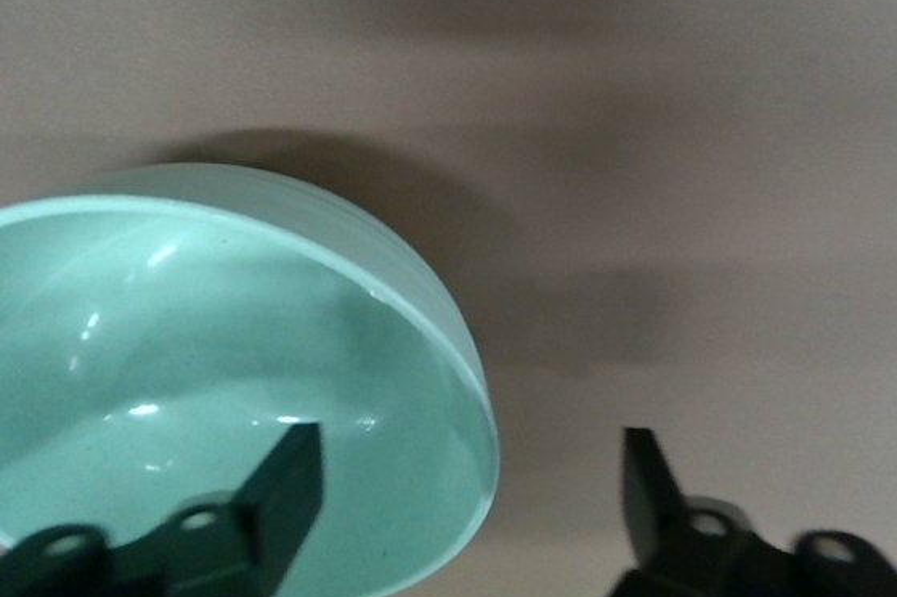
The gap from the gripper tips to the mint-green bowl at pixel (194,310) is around 92 mm.
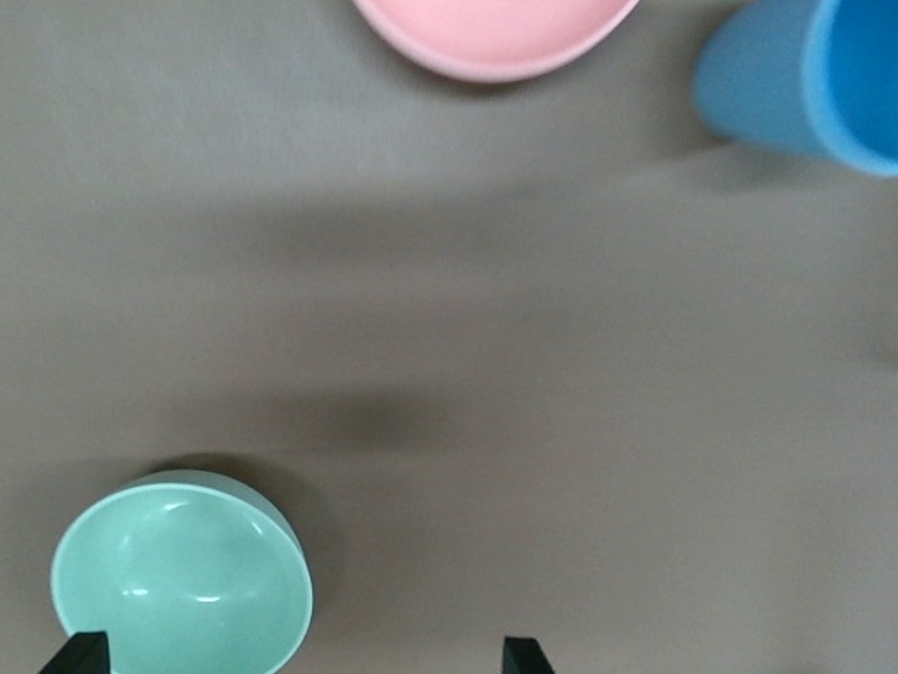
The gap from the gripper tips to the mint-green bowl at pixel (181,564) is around 252 mm.
